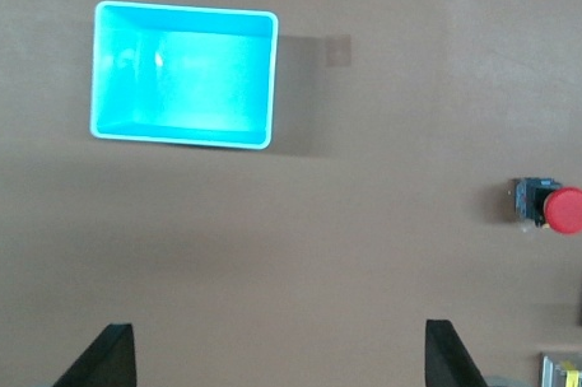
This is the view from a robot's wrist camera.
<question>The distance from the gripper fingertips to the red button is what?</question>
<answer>Approx. 32.4 centimeters.</answer>
